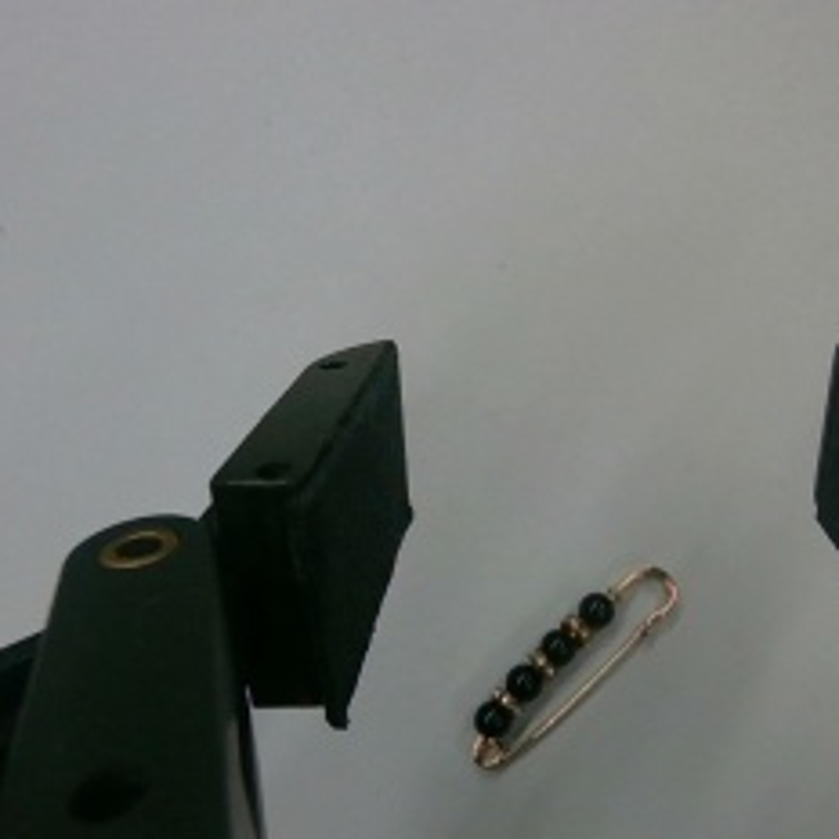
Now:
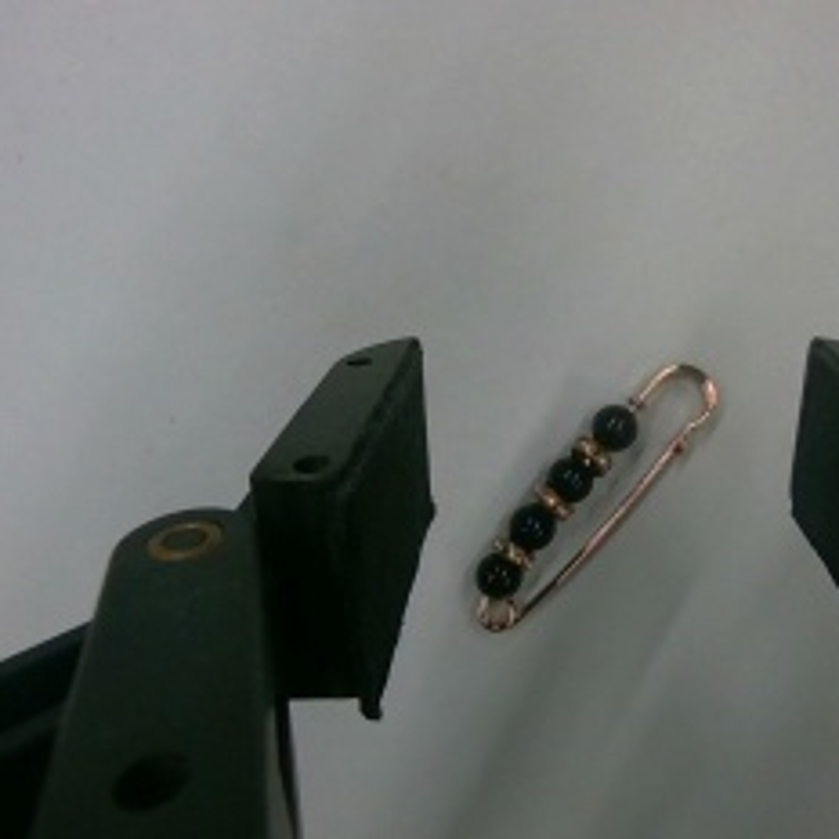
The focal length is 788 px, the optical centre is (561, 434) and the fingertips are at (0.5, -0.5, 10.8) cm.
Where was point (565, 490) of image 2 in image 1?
[553, 654]
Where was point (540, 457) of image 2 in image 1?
[535, 628]
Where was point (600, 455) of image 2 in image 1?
[584, 630]
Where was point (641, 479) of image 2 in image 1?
[614, 654]
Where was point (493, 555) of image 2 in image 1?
[490, 701]
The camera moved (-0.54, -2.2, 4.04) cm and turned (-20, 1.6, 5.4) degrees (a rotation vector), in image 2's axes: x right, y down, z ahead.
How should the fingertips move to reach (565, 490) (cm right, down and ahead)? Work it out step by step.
Match in image 1: (553, 654)
Lens distortion: small
Corrected for the turn = (553, 654) rotated by (20, -1.6, -5.4) degrees = (539, 375)
Parallax in y = 375 - 490 = -115 px
Pixels from centre = 375 - 434 = -59 px
Depth = (focal length · move down - pixels from centre · move ahead) / parallax = (788 · (-2.2) - (-59) · 4.04) / (-115) = (-1733.6 - (-238.36)) / (-115) = -1495.24 / (-115) = 13.0 cm
Right of the camera = (x - centre x) · depth / focal length = (565 - 561) · 13.0 / 788 = 0.1 cm
Down from the camera = (y - centre y) · depth / focal length = (490 - 434) · 13.0 / 788 = 0.9 cm
Offset = (right, down, depth) - fingertips = (0.1, 0.9, 13.0) - (0.5, -0.5, 10.8) = (-0.4, 1.4, 2.2) cm
Between the fingers? no
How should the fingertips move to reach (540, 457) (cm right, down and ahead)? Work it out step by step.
Match in image 1: (535, 628)
Lens distortion: small
Corrected for the turn = (535, 628) rotated by (20, -1.6, -5.4) degrees = (519, 352)
Parallax in y = 352 - 457 = -105 px
Pixels from centre = 352 - 434 = -82 px
Depth = (focal length · move down - pixels from centre · move ahead) / parallax = (788 · (-2.2) - (-82) · 4.04) / (-105) = (-1733.6 - (-331.28)) / (-105) = -1402.32 / (-105) = 13.4 cm
Right of the camera = (x - centre x) · depth / focal length = (540 - 561) · 13.4 / 788 = -0.4 cm
Down from the camera = (y - centre y) · depth / focal length = (457 - 434) · 13.4 / 788 = 0.4 cm
Offset = (right, down, depth) - fingertips = (-0.4, 0.4, 13.4) - (0.5, -0.5, 10.8) = (-0.9, 0.9, 2.6) cm
Between the fingers? no
